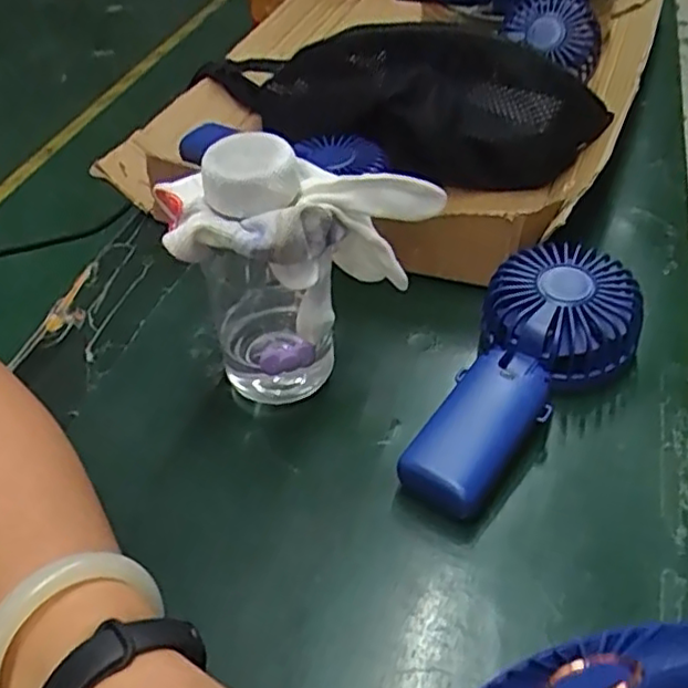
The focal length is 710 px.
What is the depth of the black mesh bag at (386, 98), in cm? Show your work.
Opposite edges: (208, 64), (565, 170)
Real size ≈ 29.9 cm
Size in pixels = sqrt((565 - 208)^2 + (170 - 64)^2) = 372 px
Distance = focal length * real size / size in pixels = 710 * 29.9 / 372 = 57.1 cm
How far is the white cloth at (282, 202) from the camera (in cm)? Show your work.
Opposite edges: (153, 187), (392, 248)
Real size ≈ 11.8 cm
Size in pixels = sqrt((392 - 153)^2 + (248 - 187)^2) = 247 px
Distance = focal length * real size / size in pixels = 710 * 11.8 / 247 = 33.9 cm
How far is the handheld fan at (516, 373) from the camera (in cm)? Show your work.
Opposite edges: (597, 250), (461, 519)
Real size ≈ 16.1 cm
Size in pixels = sqrt((597 - 461)^2 + (519 - 250)^2) = 301 px
Distance = focal length * real size / size in pixels = 710 * 16.1 / 301 = 38.0 cm
